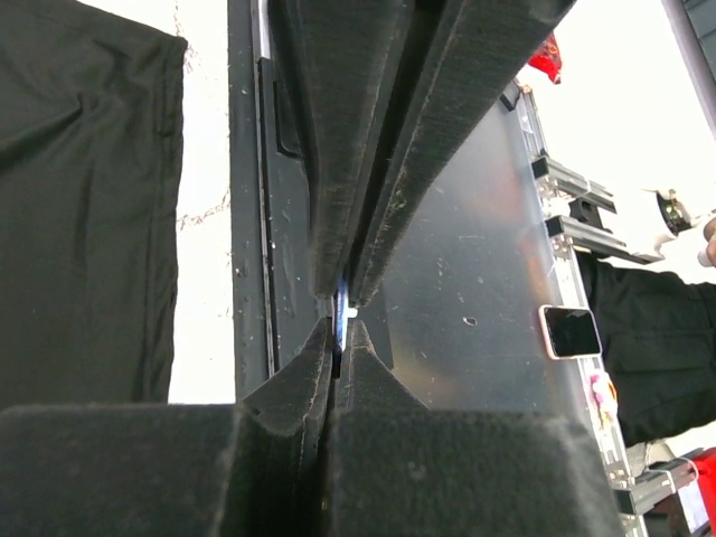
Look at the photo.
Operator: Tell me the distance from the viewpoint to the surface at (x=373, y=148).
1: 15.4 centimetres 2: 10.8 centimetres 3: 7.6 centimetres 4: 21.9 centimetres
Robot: 3
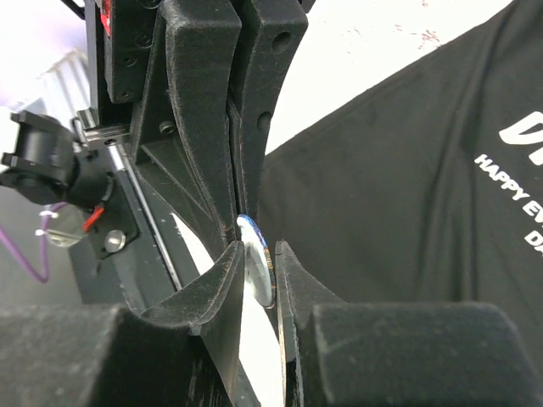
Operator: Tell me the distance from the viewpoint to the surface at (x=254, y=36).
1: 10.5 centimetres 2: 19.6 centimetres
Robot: 1
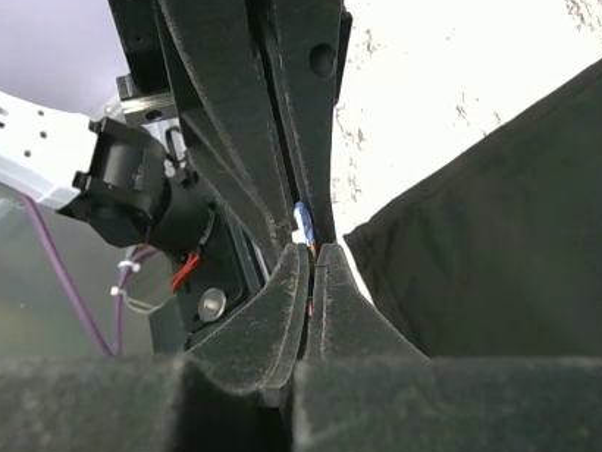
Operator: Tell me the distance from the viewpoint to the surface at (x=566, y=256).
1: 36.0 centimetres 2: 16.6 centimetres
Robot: 1
